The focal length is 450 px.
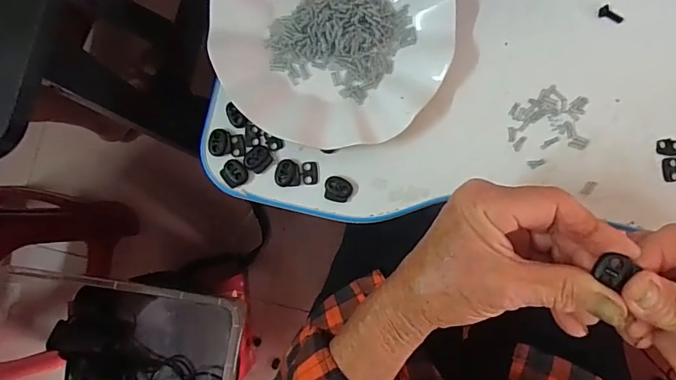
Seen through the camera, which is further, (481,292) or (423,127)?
(423,127)

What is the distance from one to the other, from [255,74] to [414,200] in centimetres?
15.8

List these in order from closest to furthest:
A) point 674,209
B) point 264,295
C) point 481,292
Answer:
point 481,292
point 674,209
point 264,295

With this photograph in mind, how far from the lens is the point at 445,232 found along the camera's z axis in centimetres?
24.7

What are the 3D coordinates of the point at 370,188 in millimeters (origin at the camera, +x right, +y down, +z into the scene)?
(25, -1, 352)

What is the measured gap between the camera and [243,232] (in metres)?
0.989

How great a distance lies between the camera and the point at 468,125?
1.150 ft

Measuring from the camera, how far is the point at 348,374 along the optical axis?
0.289 meters

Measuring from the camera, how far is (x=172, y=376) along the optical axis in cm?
64.8

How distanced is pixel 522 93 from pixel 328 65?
152 mm

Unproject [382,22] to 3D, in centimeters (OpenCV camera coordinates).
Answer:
(3.5, -12.9, 35.0)

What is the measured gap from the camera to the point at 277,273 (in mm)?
1023

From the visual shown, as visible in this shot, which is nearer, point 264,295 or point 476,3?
point 476,3

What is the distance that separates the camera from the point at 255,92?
1.154 ft

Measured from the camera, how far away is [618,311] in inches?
8.59

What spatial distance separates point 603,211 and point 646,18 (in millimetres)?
155

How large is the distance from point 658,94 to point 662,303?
0.202m

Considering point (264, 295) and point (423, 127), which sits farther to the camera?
point (264, 295)

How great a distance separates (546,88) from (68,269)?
1056 mm

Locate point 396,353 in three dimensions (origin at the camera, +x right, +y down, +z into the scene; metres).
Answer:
(0.037, 0.102, 0.284)

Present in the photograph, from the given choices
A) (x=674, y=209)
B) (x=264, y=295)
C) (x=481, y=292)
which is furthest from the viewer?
(x=264, y=295)

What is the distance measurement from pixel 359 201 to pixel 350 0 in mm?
155

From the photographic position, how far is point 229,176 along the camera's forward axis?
13.93 inches
